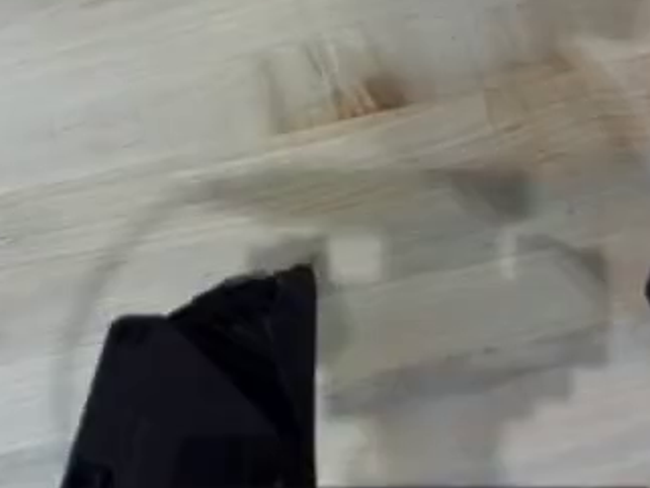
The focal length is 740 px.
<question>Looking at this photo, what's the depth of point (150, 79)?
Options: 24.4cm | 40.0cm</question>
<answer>40.0cm</answer>
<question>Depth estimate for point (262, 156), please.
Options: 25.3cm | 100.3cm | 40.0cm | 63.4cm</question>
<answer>40.0cm</answer>
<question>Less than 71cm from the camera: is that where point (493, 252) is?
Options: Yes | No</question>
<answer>Yes</answer>
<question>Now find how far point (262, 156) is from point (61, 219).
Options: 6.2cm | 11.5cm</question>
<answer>11.5cm</answer>
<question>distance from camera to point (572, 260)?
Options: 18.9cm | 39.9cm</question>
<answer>39.9cm</answer>
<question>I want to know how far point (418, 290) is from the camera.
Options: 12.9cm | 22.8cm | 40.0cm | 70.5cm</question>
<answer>40.0cm</answer>
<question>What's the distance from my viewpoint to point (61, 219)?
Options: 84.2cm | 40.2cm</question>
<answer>40.2cm</answer>
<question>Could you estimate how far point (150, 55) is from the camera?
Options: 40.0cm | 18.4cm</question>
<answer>40.0cm</answer>
